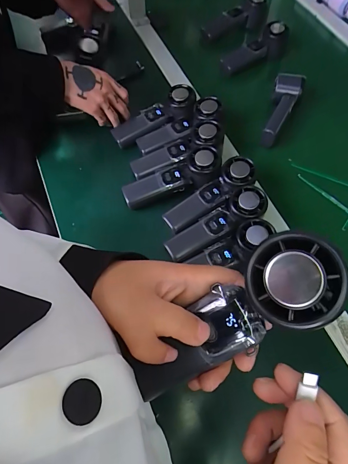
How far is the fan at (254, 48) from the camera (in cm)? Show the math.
Edges: (224, 74), (288, 28)
Actual size ≈ 17.1 cm
Size in pixels = √((288 - 224)² + (74 - 28)²) = 79 px
Focal length ≈ 320 px
Depth = focal length · actual size / size in pixels = 320 · 17.1 / 79 = 69.3 cm
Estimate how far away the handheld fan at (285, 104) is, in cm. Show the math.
Edges: (292, 73), (271, 147)
Actual size ≈ 14.5 cm
Size in pixels = √((292 - 271)² + (147 - 73)²) = 77 px
Depth = focal length · actual size / size in pixels = 320 · 14.5 / 77 = 60.3 cm
